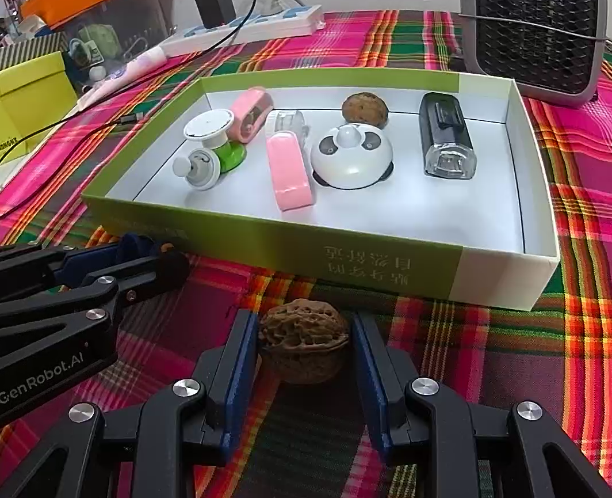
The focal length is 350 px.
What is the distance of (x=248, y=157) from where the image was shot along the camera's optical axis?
0.226 m

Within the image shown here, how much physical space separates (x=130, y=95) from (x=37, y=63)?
18.1cm

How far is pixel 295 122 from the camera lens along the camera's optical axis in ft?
0.674

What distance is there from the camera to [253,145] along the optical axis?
0.767ft

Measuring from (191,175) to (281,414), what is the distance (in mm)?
144

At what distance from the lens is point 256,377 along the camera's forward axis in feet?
0.438

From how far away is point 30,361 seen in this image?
0.073 meters

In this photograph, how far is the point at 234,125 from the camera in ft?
0.735

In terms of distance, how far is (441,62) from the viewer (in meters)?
0.281

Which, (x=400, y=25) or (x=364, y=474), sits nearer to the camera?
(x=364, y=474)

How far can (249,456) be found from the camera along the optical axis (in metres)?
0.113

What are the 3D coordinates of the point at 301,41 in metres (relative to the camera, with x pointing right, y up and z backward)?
(-0.005, 0.252, -0.378)

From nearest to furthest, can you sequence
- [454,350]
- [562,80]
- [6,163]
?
[454,350] → [562,80] → [6,163]

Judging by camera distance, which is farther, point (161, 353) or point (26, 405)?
point (161, 353)

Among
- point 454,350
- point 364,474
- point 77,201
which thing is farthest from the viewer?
point 77,201

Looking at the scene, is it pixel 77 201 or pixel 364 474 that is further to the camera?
pixel 77 201

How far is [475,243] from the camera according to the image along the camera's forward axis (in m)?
0.151

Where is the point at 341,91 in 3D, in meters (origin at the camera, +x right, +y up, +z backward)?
(0.025, 0.110, -0.229)

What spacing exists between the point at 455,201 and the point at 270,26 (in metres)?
0.365

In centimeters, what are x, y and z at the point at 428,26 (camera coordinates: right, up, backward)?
(15.5, 27.5, -36.0)

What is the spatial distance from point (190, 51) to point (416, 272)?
48.5cm

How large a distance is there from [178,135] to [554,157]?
26.7cm

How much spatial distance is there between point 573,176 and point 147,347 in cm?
25.2
